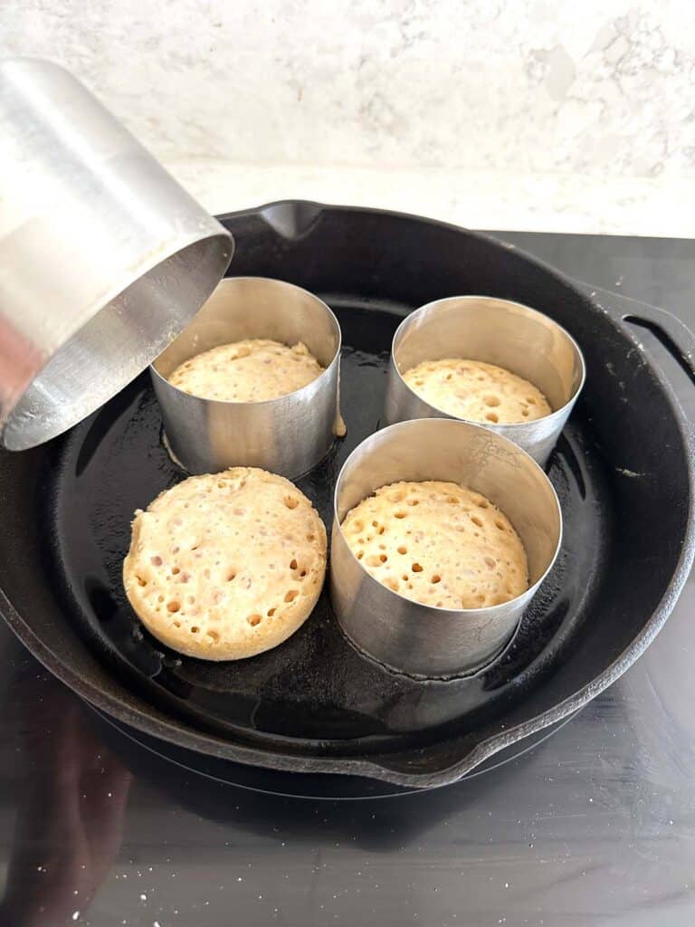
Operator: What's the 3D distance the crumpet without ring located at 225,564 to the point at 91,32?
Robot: roughly 11.0 in
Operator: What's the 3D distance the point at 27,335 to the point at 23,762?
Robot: roughly 5.8 in
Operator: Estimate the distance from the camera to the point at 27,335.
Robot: roughly 9.1 in
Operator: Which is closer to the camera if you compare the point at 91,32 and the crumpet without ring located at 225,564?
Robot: the crumpet without ring located at 225,564
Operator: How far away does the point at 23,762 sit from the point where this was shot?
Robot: roughly 11.8 in
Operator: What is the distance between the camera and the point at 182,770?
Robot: roughly 11.8 in
